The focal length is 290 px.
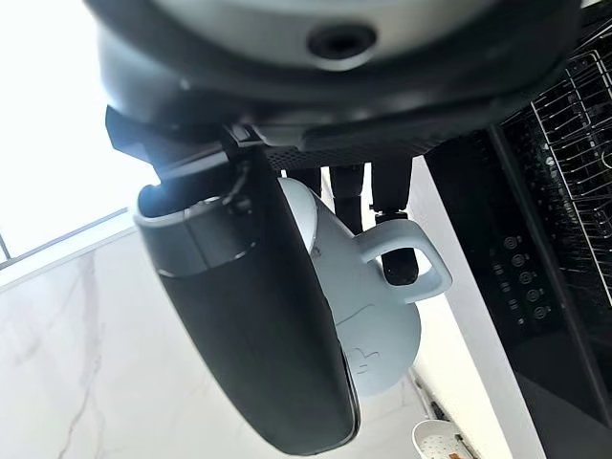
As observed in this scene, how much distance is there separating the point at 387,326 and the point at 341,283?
31 millimetres

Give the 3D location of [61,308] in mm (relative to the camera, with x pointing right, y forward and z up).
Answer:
(-705, 840, -199)

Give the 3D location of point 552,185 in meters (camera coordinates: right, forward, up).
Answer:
(0.327, 0.385, 0.071)

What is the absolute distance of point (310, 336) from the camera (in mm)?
82

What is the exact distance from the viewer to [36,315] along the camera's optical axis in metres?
0.841

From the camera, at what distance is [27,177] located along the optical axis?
0.893 m

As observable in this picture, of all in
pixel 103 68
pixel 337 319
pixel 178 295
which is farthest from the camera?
pixel 337 319

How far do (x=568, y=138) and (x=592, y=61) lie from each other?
0.092 m

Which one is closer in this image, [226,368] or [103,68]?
[103,68]

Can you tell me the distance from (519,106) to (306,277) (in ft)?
0.201

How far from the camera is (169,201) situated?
0.068 m

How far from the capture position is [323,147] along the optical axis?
66mm

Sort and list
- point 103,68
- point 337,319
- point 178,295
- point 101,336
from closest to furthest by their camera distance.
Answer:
1. point 103,68
2. point 178,295
3. point 337,319
4. point 101,336

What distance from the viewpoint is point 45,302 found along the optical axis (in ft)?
2.762

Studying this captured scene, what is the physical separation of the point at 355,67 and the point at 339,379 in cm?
8.3

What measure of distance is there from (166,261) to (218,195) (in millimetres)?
20

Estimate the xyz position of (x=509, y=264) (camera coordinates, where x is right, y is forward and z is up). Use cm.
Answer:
(26.9, 38.4, -3.3)

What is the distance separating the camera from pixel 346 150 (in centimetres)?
8.1

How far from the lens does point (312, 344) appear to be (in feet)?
0.270

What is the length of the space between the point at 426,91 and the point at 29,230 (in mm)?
1241

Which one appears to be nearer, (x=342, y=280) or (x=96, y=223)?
(x=342, y=280)

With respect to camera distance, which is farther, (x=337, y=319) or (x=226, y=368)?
(x=337, y=319)

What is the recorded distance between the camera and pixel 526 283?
0.386 metres
